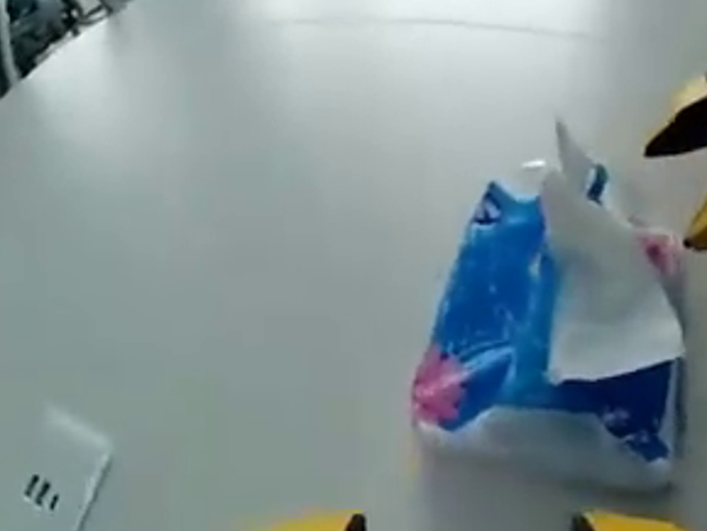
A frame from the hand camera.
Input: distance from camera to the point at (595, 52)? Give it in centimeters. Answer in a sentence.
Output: That's 36.6 cm.
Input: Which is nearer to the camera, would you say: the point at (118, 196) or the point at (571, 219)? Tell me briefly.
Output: The point at (571, 219), I think.
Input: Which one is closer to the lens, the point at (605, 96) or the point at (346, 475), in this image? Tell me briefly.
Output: the point at (346, 475)
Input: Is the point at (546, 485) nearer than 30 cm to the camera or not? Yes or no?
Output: yes
